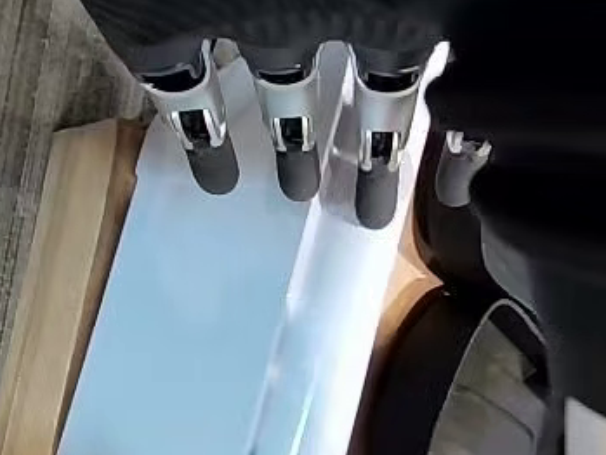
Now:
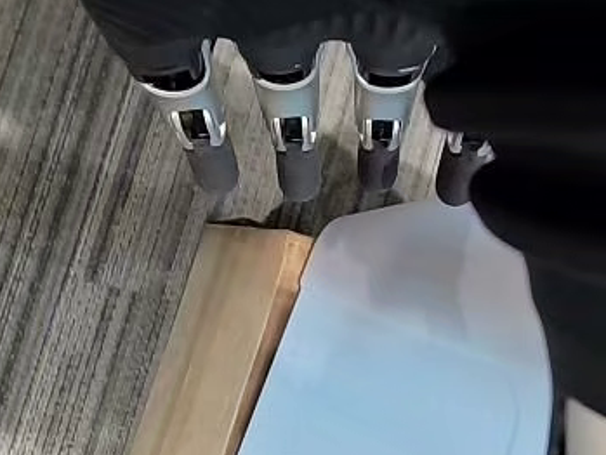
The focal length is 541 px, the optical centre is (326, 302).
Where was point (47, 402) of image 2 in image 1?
out of view
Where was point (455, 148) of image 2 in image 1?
on the gripper
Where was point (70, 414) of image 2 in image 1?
out of view
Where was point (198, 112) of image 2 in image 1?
on the gripper
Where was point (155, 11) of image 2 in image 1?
on the gripper
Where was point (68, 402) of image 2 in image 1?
out of view
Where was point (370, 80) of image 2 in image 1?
on the gripper
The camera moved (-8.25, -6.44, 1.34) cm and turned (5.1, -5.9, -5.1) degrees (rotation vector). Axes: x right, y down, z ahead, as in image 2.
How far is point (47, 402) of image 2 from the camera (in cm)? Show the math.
In image 1: out of view, so can't triangulate
Estimated depth: about 57.4 cm
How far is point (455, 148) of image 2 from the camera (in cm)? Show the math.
In image 1: it moves with the camera, so can't triangulate
Estimated depth: about 14.8 cm
